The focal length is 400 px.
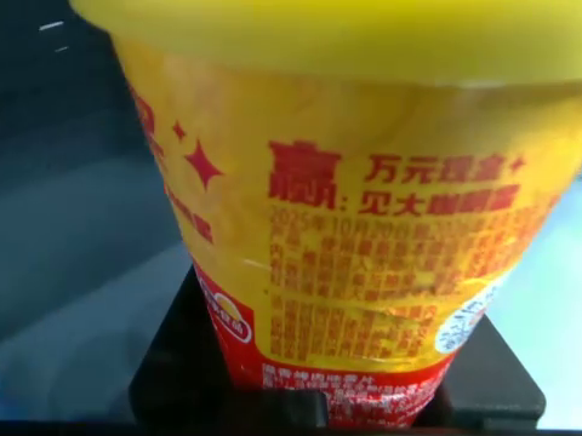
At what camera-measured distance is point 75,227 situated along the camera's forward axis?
0.338 metres

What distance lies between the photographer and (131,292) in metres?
0.303

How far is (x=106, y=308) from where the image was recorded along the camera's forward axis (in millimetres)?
288

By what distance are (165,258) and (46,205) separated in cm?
12.2

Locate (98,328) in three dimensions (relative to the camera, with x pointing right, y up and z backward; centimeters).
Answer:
(-13.6, -7.8, -27.5)

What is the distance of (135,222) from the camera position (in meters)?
0.358

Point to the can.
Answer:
(378, 242)

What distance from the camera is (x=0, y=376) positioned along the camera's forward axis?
237mm

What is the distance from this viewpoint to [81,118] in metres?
0.371

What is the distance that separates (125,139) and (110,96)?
0.051 metres

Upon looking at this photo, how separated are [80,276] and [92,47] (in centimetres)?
20.1

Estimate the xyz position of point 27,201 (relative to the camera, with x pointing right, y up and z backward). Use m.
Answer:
(-0.236, 0.015, -0.347)

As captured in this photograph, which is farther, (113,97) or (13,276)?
(113,97)

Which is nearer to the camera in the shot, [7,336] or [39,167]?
[7,336]

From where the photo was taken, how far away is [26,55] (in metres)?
0.306

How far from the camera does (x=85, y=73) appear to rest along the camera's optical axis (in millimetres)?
352

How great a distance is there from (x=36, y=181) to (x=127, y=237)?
11.3 cm
